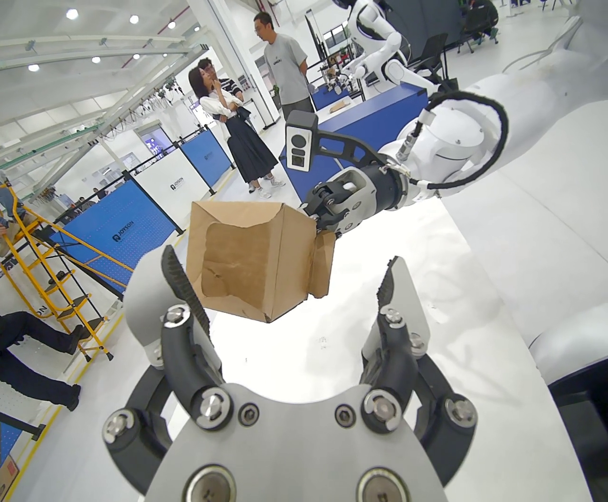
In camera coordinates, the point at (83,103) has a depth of 4364 mm.
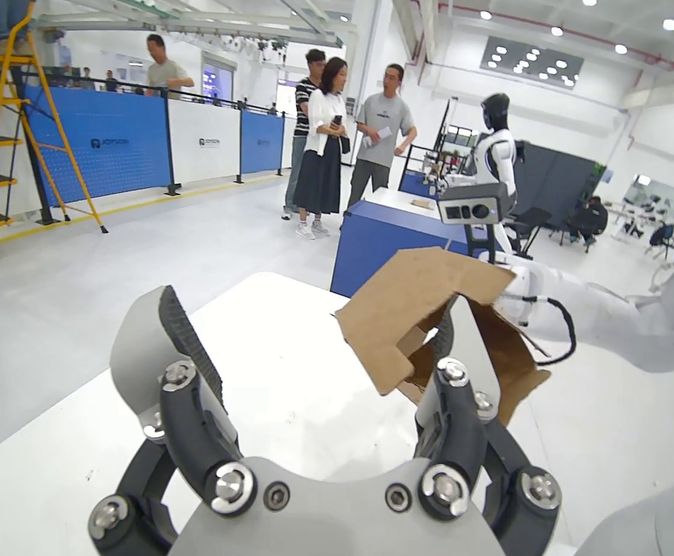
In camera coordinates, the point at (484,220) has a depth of 307 mm.
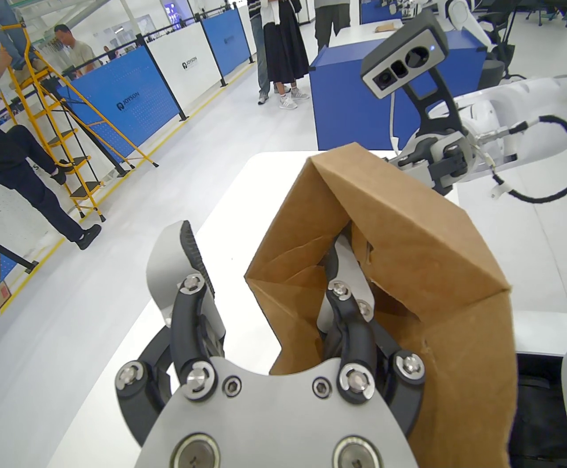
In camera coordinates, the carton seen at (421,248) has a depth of 74 mm.
